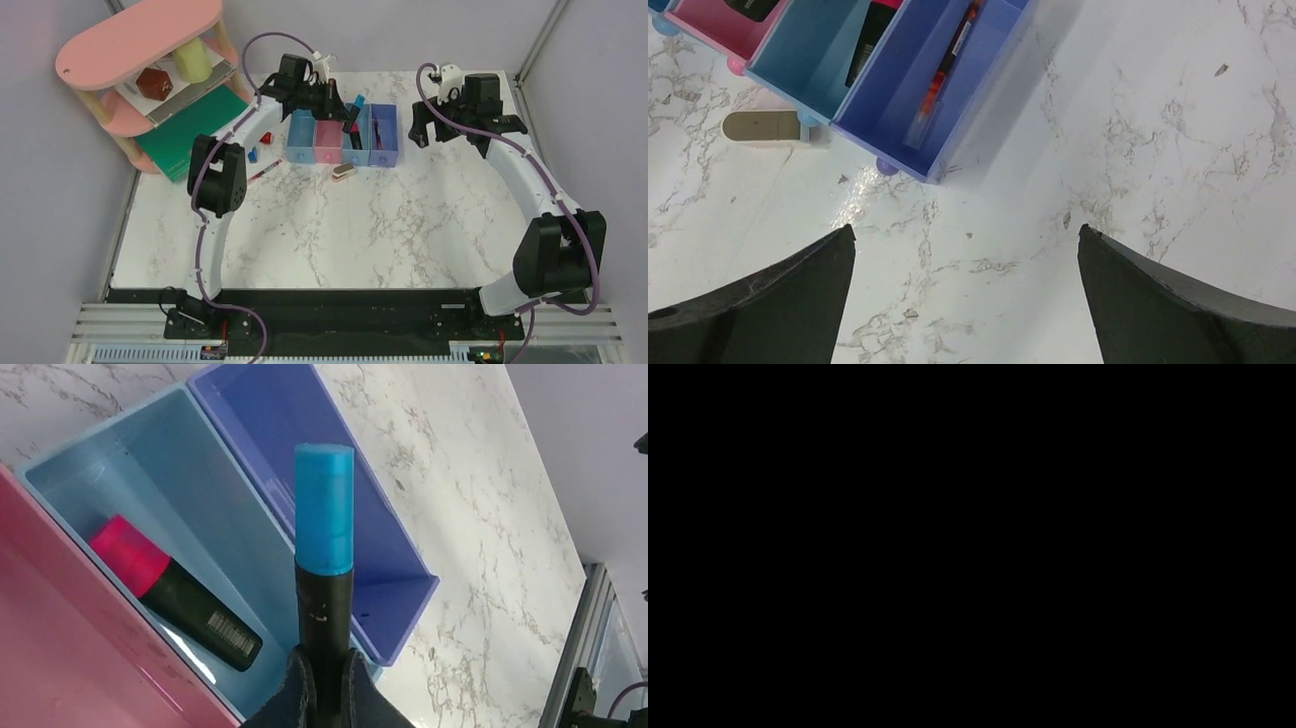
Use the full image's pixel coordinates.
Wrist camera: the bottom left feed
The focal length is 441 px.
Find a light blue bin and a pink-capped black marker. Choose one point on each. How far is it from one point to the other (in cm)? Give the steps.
Light blue bin: at (163, 470), depth ~ 21.9 cm
Pink-capped black marker: at (179, 598), depth ~ 22.1 cm
Difference in the image plane ~ 6.5 cm
Depth difference = 22.1 - 21.9 = 0.2 cm
Straight-line distance = sqrt(difference in the image plane**2 + depth difference**2) = sqrt(6.5**2 + 0.2**2) = 6.5 cm
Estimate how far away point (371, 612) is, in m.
0.285
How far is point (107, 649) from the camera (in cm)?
21.4
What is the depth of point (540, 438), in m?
0.620
